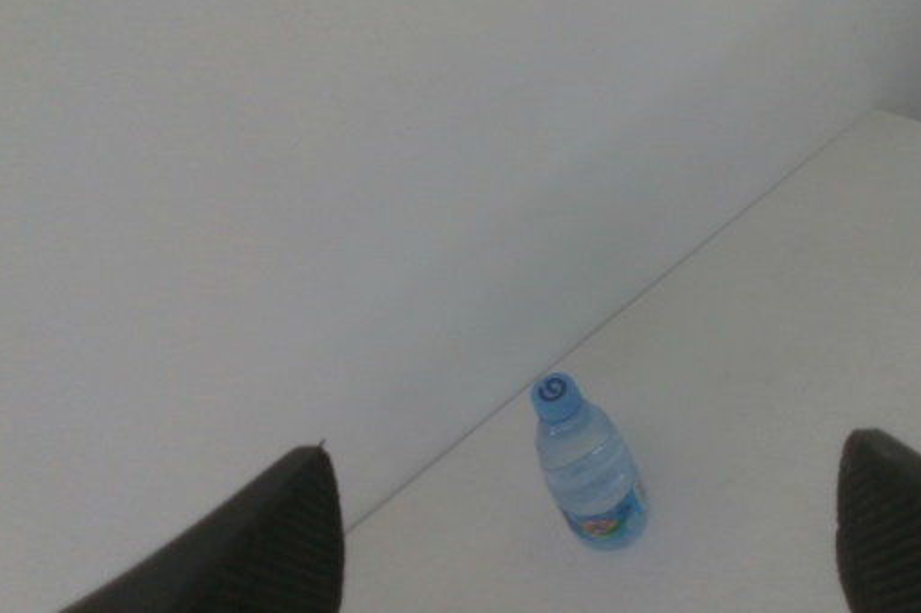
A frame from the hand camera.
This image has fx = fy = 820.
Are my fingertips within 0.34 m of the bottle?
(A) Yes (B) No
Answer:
(B)
